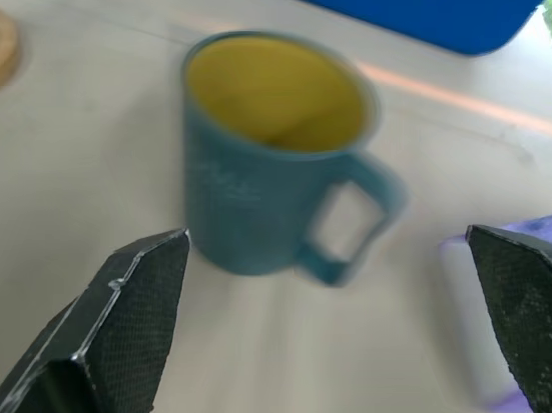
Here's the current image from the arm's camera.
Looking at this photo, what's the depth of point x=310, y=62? 17.6 centimeters
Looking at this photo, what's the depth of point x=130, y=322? 7.0 centimeters
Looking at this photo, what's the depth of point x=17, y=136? 22.4 centimeters
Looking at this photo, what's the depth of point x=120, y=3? 31.6 centimeters
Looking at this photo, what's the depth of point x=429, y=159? 28.5 centimeters
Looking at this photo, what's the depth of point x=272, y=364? 17.9 centimeters
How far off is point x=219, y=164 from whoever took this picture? 14.2 centimeters
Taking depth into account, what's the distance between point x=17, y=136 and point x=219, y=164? 15.3 centimeters
